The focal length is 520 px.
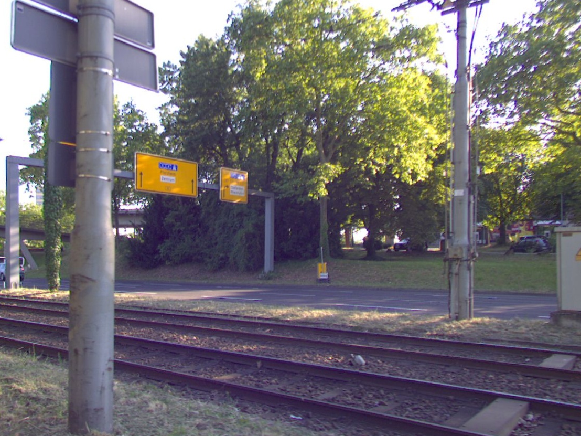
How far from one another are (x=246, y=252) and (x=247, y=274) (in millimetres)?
1635

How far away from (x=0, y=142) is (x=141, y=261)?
29.5 metres

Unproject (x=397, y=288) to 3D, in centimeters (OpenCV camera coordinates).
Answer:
(550, 365, 2866)

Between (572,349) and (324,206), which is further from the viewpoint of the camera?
(324,206)

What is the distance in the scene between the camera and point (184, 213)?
43413 mm

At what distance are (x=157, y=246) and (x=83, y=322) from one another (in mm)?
33705

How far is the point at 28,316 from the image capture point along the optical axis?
13267mm

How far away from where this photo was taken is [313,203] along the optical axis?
116ft

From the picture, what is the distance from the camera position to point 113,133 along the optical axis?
396 centimetres

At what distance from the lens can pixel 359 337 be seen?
10109 mm

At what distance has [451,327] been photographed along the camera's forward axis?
10.5 meters

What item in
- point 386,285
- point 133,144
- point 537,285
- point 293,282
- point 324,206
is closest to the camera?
point 537,285

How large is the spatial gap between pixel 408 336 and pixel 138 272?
126ft

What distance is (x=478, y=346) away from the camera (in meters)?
8.99

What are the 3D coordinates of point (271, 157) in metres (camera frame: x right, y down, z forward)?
(-1.72, -4.95, 44.80)

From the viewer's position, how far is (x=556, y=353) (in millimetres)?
8438

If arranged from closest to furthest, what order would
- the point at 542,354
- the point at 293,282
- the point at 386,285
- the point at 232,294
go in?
1. the point at 542,354
2. the point at 232,294
3. the point at 386,285
4. the point at 293,282

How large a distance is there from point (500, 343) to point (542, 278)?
20.8 meters

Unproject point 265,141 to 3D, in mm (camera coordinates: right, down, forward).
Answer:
(-2439, -6837, 49041)

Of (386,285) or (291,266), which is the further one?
(291,266)

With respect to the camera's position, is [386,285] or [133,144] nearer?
[386,285]

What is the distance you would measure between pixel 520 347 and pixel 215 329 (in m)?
5.87

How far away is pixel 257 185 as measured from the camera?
41384mm
